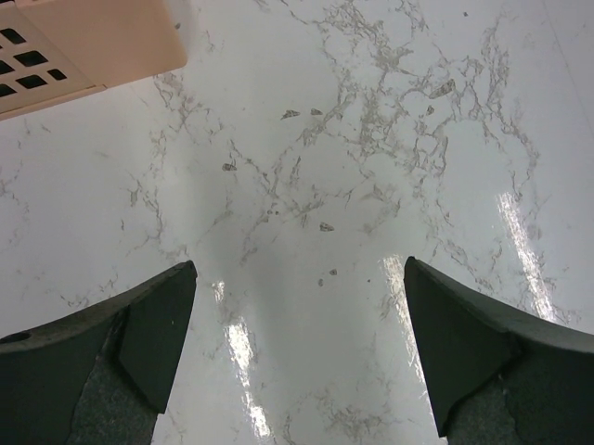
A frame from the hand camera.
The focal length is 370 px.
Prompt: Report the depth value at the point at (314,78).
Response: 28.6 centimetres

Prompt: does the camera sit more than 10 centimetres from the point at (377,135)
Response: yes

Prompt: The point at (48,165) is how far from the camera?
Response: 26.3 centimetres

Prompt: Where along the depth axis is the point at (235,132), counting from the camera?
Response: 27.7 centimetres

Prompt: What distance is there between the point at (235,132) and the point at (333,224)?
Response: 10.3 centimetres

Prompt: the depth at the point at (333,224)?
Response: 27.4 centimetres

